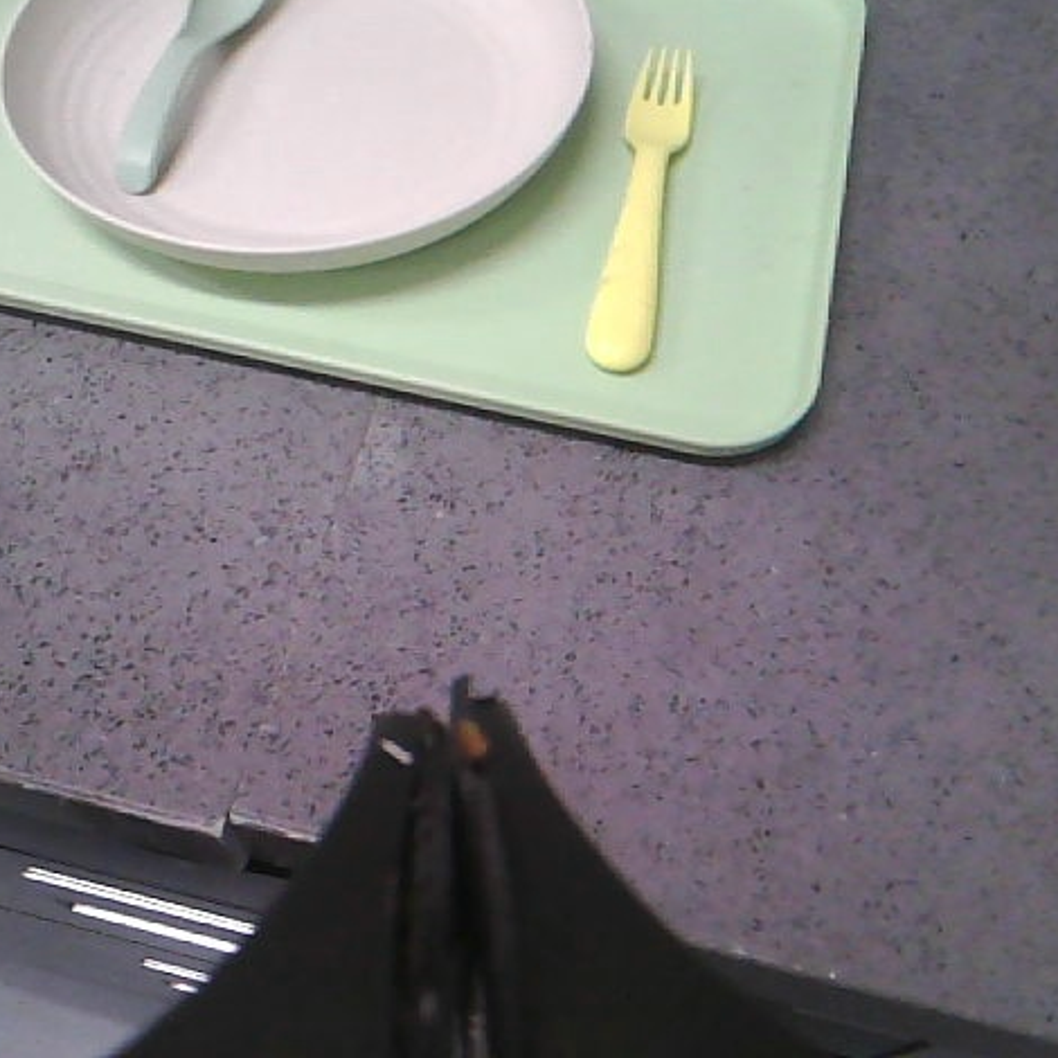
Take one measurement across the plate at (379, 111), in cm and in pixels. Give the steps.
Physical size ≈ 20.2 cm
Edges: (10, 124), (568, 124)
Size in pixels = 568 − 10 = 558 px
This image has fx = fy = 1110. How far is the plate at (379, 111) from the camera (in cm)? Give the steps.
Distance = focal length × physical size ÷ size in pixels = 1110 × 20.2 ÷ 558 = 40.2 cm
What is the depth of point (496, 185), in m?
0.377
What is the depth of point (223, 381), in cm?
37.4
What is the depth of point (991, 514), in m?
0.337
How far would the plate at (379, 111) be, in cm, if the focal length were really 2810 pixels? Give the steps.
Distance = focal length × physical size ÷ size in pixels = 2810 × 20.2 ÷ 558 = 101.7 cm
